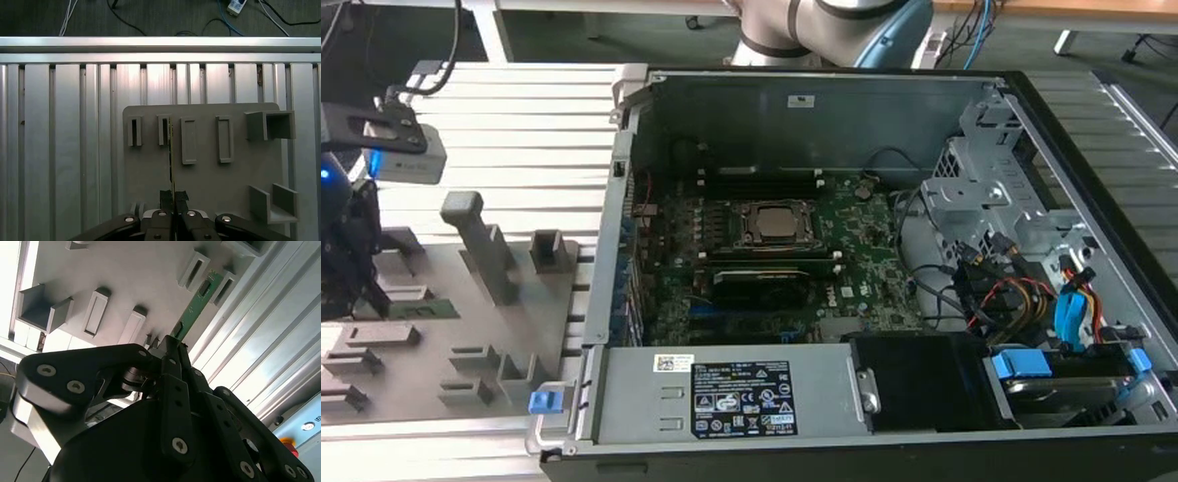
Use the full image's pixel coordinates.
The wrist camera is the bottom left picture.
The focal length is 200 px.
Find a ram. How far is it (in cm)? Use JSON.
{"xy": [193, 308], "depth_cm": 16.2}
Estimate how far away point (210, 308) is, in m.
0.236
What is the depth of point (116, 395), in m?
0.110
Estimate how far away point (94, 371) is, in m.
0.086
